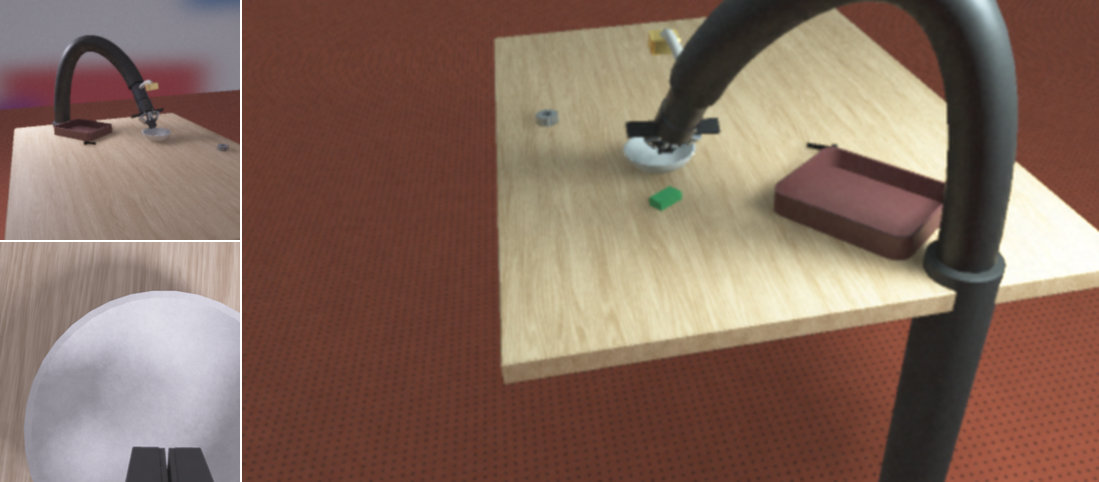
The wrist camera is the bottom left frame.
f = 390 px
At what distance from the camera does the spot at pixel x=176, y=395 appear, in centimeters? 17.2cm.
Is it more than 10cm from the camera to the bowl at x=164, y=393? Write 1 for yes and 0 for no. 1
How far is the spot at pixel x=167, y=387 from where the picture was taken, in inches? The spot at pixel x=167, y=387 sits about 6.8in away.
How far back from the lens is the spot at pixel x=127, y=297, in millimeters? Estimated at 159mm.
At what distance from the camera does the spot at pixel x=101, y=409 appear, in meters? 0.175m or so.
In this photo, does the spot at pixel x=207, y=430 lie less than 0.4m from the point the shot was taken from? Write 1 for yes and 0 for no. 1
